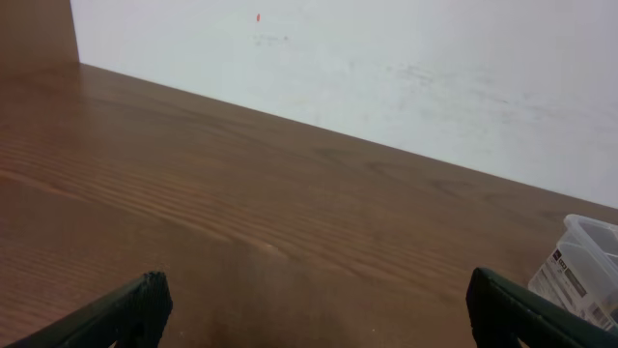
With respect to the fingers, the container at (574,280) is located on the right.
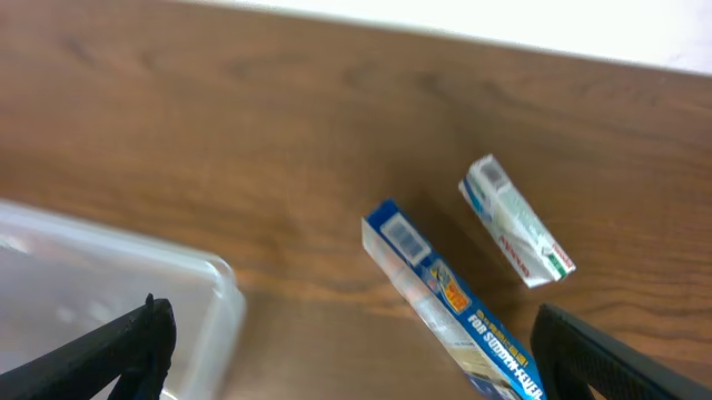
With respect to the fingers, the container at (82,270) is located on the left.
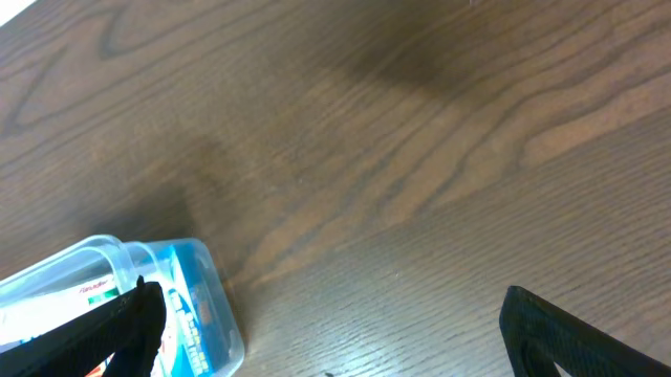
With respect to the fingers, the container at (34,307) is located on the left.
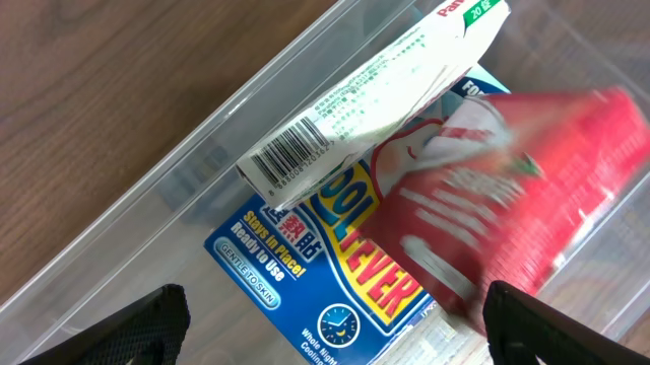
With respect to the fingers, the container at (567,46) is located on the right.
